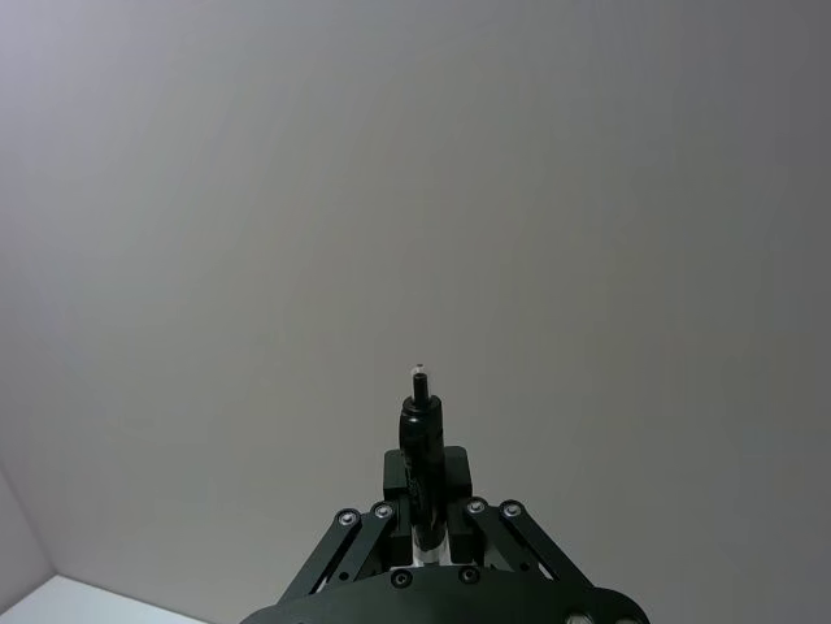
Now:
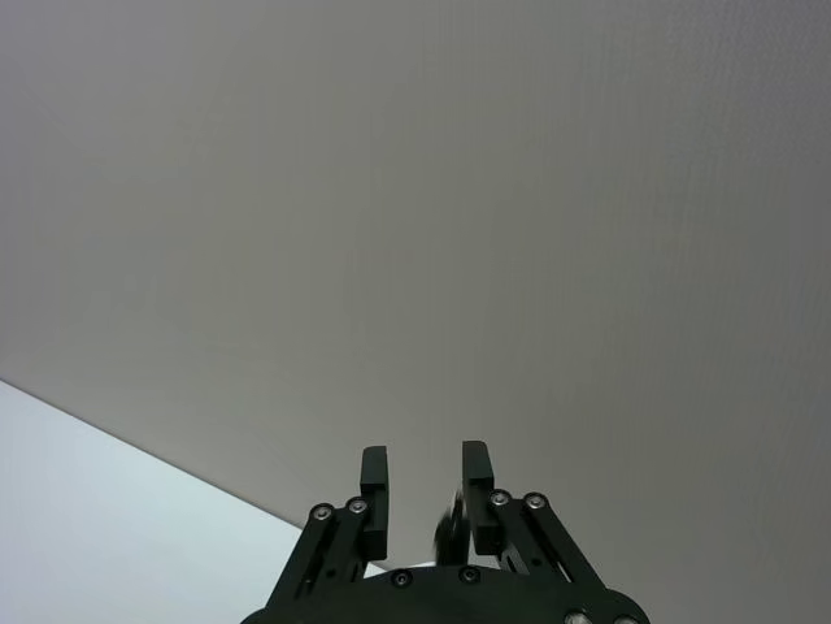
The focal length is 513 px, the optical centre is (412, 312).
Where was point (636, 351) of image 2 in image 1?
[569, 495]
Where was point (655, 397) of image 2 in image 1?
[592, 525]
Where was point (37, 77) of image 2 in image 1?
[102, 349]
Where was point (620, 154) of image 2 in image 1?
[514, 370]
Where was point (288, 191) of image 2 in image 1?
[302, 412]
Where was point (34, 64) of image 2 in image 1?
[100, 341]
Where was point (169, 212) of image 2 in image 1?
[215, 433]
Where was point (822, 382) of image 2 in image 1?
[690, 500]
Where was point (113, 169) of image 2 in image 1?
[167, 407]
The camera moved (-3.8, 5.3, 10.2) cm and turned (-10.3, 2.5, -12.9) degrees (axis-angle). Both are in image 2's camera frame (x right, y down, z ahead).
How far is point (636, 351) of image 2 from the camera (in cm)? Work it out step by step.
Same point in image 1: (569, 495)
Lens distortion: small
With the camera's turn undone = (569, 495) rotated by (10.3, -2.5, 12.9) degrees = (506, 421)
Disparity in x = 506 - 636 = -130 px
Pixels from centre = 506 - 412 = 94 px
Depth = (focal length × move right - pixels from centre × move ahead) / disparity = (513 × (-3.8) - 94 × 10.2) / (-130) = (-1949.4 - 958.8) / (-130) = -2908.2 / (-130) = 22.4 cm
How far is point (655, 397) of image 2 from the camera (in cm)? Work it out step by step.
Same point in image 1: (592, 525)
Lens distortion: small
With the camera's turn undone = (592, 525) rotated by (10.3, -2.5, 12.9) degrees = (519, 451)
Disparity in x = 519 - 655 = -136 px
Pixels from centre = 519 - 412 = 107 px
Depth = (focal length × move right - pixels from centre × move ahead) / disparity = (513 × (-3.8) - 107 × 10.2) / (-136) = (-1949.4 - 1091.4) / (-136) = -3040.8 / (-136) = 22.4 cm
